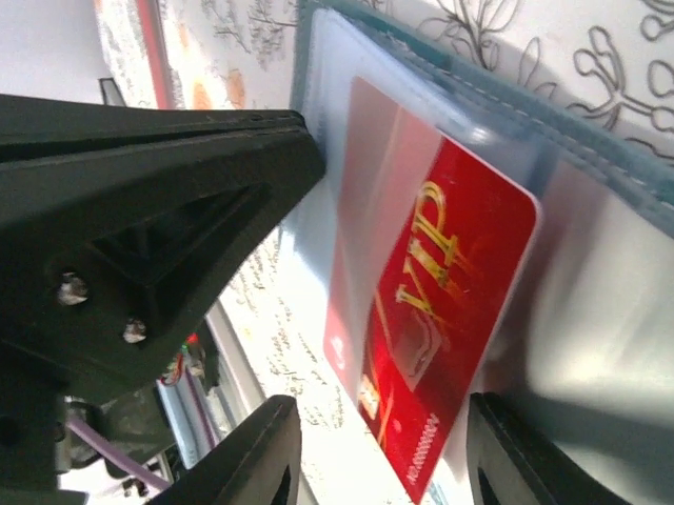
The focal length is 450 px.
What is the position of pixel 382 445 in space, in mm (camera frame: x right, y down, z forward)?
(12, 50, 117)

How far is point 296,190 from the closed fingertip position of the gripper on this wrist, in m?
0.060

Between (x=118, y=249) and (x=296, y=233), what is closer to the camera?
(x=118, y=249)

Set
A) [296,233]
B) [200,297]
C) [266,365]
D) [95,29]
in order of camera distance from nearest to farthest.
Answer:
[200,297], [296,233], [266,365], [95,29]

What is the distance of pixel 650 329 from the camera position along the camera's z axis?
2.40 inches

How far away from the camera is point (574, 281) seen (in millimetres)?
70

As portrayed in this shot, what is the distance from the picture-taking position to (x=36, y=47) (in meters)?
0.520

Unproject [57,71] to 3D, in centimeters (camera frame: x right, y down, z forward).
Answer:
(-31.5, -20.6, 54.4)

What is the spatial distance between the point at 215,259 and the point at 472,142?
0.252ft

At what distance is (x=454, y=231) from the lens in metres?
0.075

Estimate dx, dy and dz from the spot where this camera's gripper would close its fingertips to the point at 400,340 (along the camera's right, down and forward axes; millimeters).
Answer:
(3, -15, 4)

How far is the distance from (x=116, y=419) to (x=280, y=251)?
7.714 ft

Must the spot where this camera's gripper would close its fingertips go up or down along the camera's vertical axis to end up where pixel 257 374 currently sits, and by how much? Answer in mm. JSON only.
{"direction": "down", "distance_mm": 36}

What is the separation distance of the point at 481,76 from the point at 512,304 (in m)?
0.042

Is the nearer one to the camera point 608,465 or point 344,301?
point 608,465

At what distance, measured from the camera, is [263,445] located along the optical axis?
0.233 ft

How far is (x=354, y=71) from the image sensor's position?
0.327ft

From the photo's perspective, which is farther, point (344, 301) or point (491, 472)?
point (344, 301)

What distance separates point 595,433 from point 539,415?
0.038 feet

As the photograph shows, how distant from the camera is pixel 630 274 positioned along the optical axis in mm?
62

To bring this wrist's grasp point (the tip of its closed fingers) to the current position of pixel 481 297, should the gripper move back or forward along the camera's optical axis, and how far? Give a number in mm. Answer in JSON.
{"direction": "back", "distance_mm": 22}

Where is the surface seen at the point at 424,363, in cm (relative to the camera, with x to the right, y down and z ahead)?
(1.8, 2.3, 9.2)

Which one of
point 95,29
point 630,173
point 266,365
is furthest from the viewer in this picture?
point 95,29

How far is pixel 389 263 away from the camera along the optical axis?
0.323ft

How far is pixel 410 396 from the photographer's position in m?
0.100

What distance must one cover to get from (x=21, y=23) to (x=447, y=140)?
0.589 m

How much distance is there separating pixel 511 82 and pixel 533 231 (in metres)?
0.028
